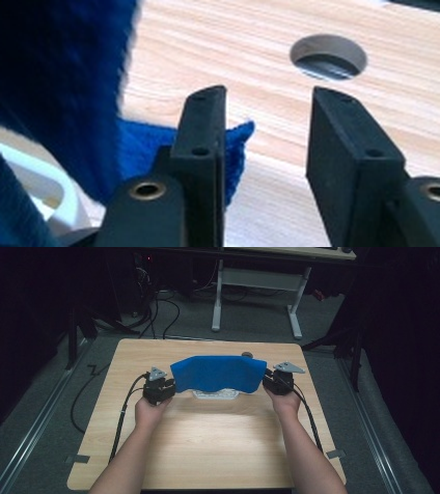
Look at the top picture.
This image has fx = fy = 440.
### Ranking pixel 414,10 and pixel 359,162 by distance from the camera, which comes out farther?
pixel 414,10

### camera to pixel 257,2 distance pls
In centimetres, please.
about 33.1 centimetres

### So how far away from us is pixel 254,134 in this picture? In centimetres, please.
about 23.8 centimetres

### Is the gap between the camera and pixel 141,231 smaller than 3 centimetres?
no

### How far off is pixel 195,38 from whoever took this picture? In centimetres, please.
about 30.3 centimetres

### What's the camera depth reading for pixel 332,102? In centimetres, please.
about 10.1 centimetres

